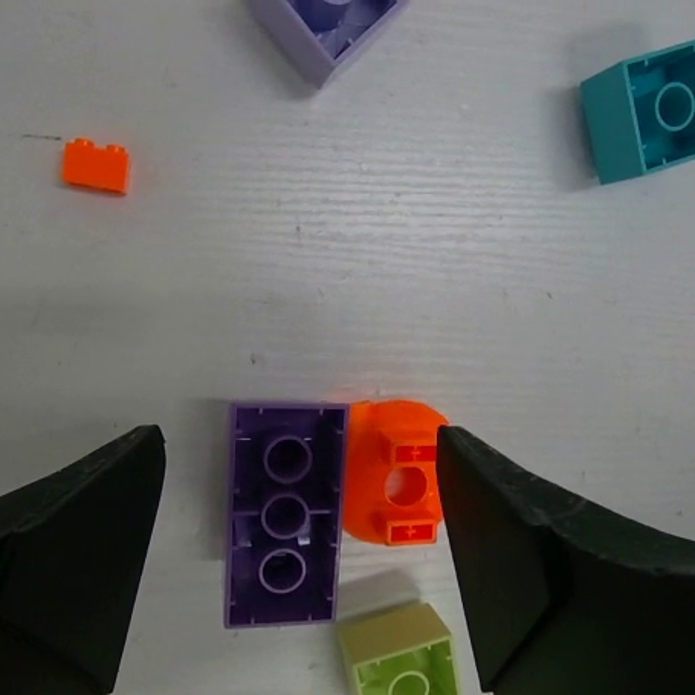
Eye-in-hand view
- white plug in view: no
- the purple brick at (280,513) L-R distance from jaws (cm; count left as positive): +0.5
